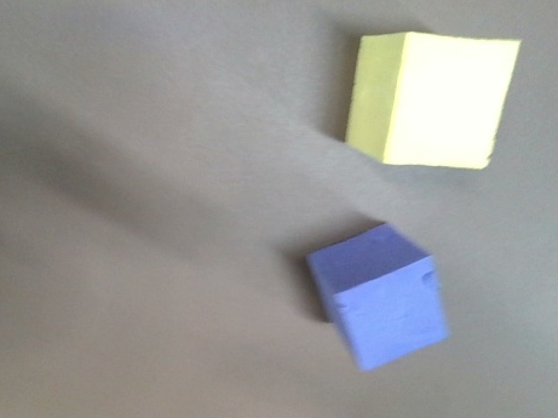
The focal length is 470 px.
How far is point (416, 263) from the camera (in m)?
0.272
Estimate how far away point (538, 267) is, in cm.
35.1
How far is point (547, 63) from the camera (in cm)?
29.5
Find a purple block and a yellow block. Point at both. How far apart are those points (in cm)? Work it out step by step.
Purple block: at (379, 292), depth ≈ 27.6 cm
Yellow block: at (433, 98), depth ≈ 23.6 cm
Gap across the image ≈ 10.3 cm
Depth gap = 27.6 − 23.6 = 4.0 cm
Straight-line distance = √(gap across the image² + depth gap²) = √(10.3² + 4.0²) = 11.0 cm
